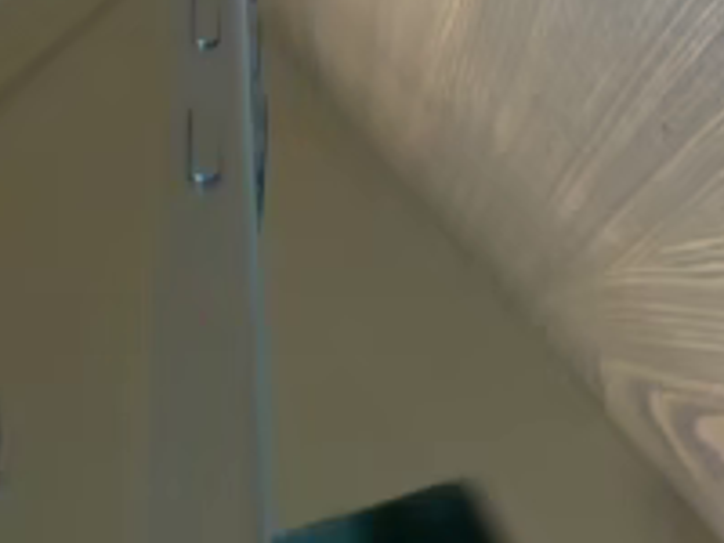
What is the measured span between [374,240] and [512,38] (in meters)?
0.436

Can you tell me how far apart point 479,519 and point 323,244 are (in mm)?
732

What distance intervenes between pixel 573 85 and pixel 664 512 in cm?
52.1

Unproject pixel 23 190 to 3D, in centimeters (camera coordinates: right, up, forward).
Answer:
(-27.0, 6.5, 91.4)

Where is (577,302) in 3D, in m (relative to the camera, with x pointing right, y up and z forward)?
(0.119, -0.019, 0.689)

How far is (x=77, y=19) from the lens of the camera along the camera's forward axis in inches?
36.30

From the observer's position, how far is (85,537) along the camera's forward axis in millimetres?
872

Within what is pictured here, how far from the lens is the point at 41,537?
875 millimetres

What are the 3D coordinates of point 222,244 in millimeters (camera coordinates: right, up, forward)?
(-11, 2, 91)

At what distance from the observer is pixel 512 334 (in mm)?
883

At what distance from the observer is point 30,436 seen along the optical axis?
0.891 meters

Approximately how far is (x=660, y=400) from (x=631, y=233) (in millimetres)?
214

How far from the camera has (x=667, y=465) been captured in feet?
2.740

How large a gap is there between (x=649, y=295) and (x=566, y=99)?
13.6cm

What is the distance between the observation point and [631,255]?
53.2 cm

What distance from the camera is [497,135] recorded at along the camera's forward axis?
1.867 feet

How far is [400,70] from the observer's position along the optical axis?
2.113ft
